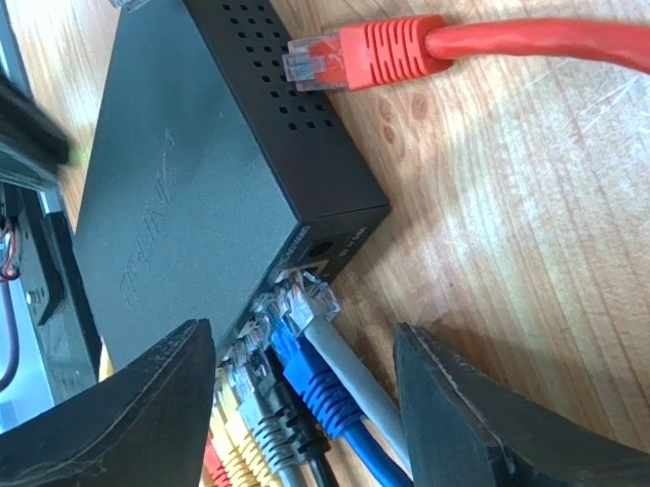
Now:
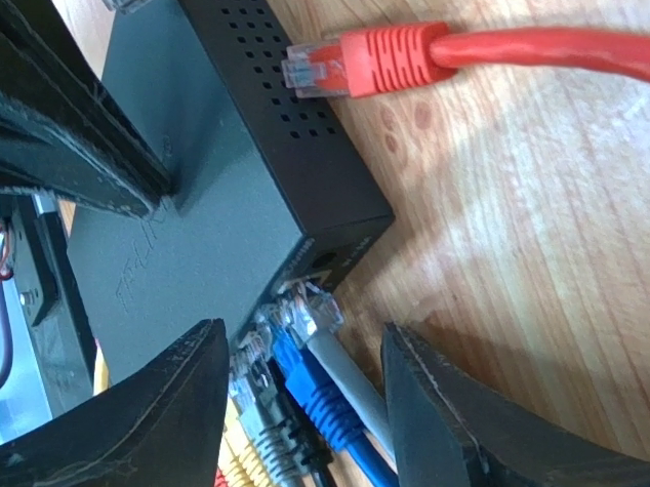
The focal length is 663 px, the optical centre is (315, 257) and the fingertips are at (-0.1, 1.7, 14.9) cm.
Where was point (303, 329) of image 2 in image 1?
[300, 318]
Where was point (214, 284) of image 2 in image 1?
[214, 274]
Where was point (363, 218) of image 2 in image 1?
[359, 208]
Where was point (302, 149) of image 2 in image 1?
[300, 140]
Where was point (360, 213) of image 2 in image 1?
[356, 203]
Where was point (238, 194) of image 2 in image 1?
[237, 184]
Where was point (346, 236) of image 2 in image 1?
[342, 225]
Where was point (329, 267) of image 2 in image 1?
[326, 256]
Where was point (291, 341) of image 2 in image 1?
[289, 330]
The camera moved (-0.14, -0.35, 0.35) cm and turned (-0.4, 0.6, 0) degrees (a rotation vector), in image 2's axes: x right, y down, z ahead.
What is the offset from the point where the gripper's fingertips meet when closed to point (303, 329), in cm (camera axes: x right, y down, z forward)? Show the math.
Same point in image 1: (300, 318)
Lens distortion: small
Corrected for the turn = (300, 318) rotated by (0.4, -0.6, 0) degrees = (293, 313)
Shift in y = 313 − 329 = -16 px
Pixels from centre = 313 − 257 = 56 px
Depth = (focal length × move down − pixels from centre × move ahead) ÷ shift = (663 × (-0.35) − 56 × 0.35) ÷ (-16) = (-232.05 − 19.6) ÷ (-16) = -251.65 ÷ (-16) = 15.7 cm
Right of the camera = (x − centre x) × depth ÷ focal length = (303 − 315) × 15.7 ÷ 663 = -0.3 cm
Down from the camera = (y − centre y) × depth ÷ focal length = (329 − 257) × 15.7 ÷ 663 = 1.7 cm
Offset = (right, down, depth) − fingertips = (-0.3, 1.7, 15.7) − (-0.1, 1.7, 14.9) = (-0.2, 0.0, 0.8) cm
Would closing now pinch that exact spot? maybe
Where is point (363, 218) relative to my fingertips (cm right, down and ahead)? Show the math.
Same point in image 1: (359, 208)
Lens distortion: small
Corrected for the turn = (359, 208) rotated by (0.4, -0.6, 0) degrees = (352, 203)
Shift in y = 203 − 218 = -15 px
Pixels from centre = 203 − 257 = -54 px
Depth = (focal length × move down − pixels from centre × move ahead) ÷ shift = (663 × (-0.35) − (-54) × 0.35) ÷ (-15) = (-232.05 − (-18.9)) ÷ (-15) = -213.15 ÷ (-15) = 14.2 cm
Right of the camera = (x − centre x) × depth ÷ focal length = (363 − 315) × 14.2 ÷ 663 = 1.0 cm
Down from the camera = (y − centre y) × depth ÷ focal length = (218 − 257) × 14.2 ÷ 663 = -0.8 cm
Offset = (right, down, depth) − fingertips = (1.0, -0.8, 14.2) − (-0.1, 1.7, 14.9) = (1.1, -2.5, -0.7) cm
Would closing now pinch that exact spot? no
